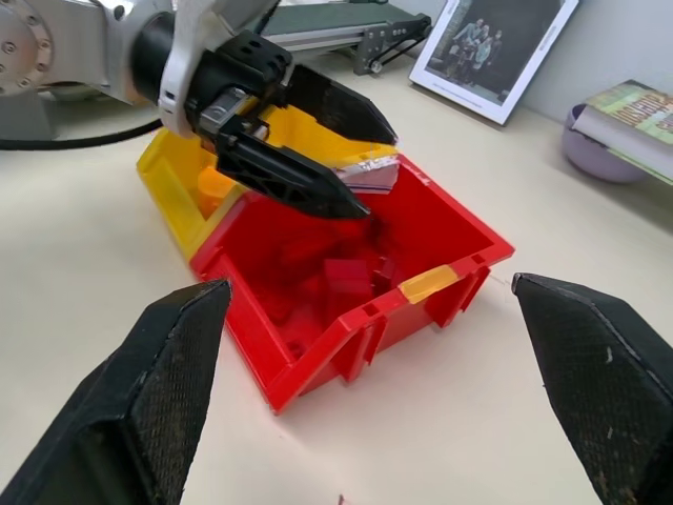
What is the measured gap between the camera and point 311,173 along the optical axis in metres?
0.198

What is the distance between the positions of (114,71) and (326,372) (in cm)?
20.5

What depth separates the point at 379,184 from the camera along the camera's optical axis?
0.318 m

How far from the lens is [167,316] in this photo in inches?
2.92

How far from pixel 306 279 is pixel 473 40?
46.1 centimetres

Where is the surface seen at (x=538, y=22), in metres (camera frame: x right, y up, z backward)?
(0.269, 0.299, -0.531)

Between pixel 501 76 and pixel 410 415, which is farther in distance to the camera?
pixel 501 76

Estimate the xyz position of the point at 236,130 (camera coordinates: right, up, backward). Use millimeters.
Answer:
(-46, 58, -198)

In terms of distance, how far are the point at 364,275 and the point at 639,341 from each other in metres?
0.223

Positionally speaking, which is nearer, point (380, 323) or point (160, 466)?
point (160, 466)

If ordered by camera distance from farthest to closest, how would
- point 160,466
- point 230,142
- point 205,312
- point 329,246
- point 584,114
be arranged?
point 584,114, point 329,246, point 230,142, point 205,312, point 160,466

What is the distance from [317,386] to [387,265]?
100 mm

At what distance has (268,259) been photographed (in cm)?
29.8

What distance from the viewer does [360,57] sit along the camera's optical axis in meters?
0.593

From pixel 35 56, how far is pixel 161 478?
0.722 feet

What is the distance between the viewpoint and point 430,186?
11.82 inches

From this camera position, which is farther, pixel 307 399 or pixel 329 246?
pixel 329 246

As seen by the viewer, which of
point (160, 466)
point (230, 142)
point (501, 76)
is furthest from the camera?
point (501, 76)

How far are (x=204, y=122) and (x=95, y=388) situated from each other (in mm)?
164

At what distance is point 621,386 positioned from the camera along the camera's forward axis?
6.5cm

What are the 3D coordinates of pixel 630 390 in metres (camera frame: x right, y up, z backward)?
(0.046, -0.022, -0.063)

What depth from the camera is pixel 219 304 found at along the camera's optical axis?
3.66 inches

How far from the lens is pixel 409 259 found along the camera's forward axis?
330 mm
